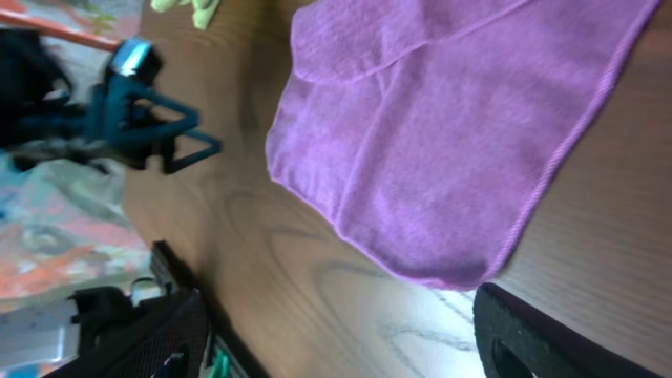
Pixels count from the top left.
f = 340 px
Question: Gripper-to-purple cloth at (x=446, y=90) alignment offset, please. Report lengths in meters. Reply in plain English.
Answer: 0.082 m right and 0.032 m up in the end effector's frame.

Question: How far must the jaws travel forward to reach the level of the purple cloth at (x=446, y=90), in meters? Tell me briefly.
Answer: Something like 0.185 m.

